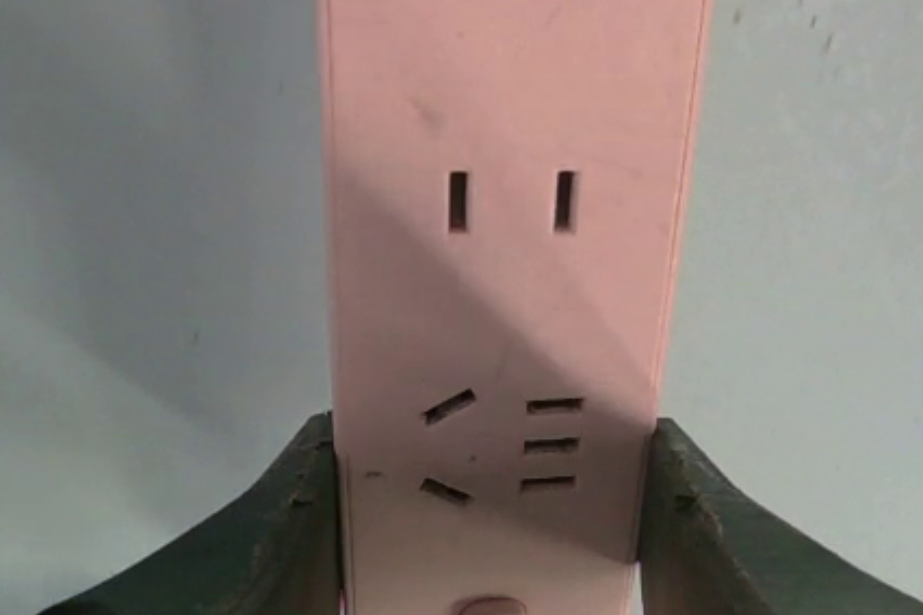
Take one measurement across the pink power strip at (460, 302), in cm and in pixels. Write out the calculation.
Actual size ≈ 4.1 cm
Edges: (334, 302), (668, 302)
Size in the image = 668 − 334 = 334 px
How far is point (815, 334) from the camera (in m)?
0.213
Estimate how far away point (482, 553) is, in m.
0.131
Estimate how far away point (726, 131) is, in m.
0.183
